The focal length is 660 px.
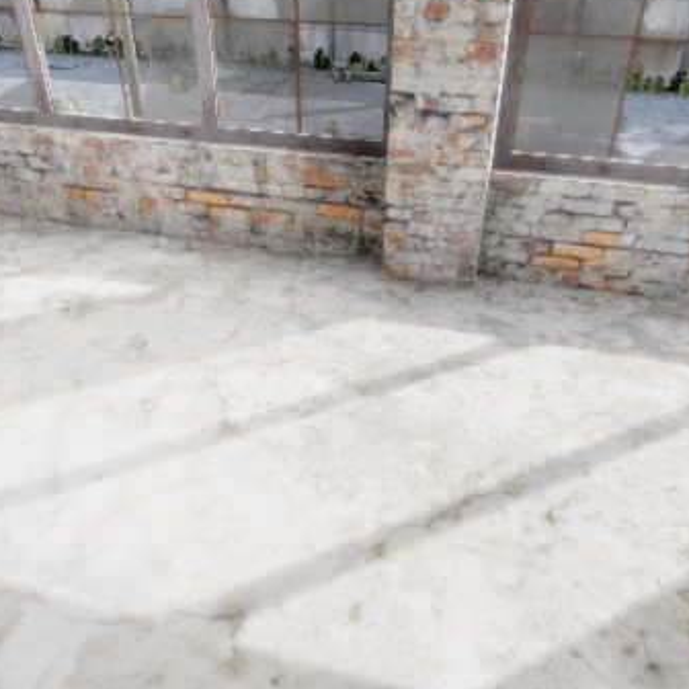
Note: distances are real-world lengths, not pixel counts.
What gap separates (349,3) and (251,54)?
3.18 meters

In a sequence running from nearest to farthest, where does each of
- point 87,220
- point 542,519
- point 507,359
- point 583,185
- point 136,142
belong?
point 542,519, point 507,359, point 583,185, point 136,142, point 87,220

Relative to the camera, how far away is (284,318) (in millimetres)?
3903

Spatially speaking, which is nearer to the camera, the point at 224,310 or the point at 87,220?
the point at 224,310

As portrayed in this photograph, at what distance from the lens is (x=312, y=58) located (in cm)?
1839

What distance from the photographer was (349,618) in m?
2.18

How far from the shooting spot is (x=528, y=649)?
2089 mm

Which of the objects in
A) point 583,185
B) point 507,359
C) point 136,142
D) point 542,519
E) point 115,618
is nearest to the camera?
point 115,618

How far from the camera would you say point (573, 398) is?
3.25m

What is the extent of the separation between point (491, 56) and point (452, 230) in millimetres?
1001

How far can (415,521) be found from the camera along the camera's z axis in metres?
2.55

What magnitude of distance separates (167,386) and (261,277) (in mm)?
1290

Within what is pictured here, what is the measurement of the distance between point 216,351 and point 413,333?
1.12m

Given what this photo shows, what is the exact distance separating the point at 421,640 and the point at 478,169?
8.84ft

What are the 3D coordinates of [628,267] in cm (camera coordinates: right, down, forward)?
(177, -47, 410)

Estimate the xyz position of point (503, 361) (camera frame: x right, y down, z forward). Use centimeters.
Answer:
(86, 10, 353)

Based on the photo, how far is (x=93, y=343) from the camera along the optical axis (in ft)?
12.0

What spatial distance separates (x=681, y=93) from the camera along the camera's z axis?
50.9ft

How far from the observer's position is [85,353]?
3.56m

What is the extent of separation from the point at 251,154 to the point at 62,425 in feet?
7.37

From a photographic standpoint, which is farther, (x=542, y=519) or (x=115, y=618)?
(x=542, y=519)

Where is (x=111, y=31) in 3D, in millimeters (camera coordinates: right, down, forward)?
(-6781, -9077, 19426)
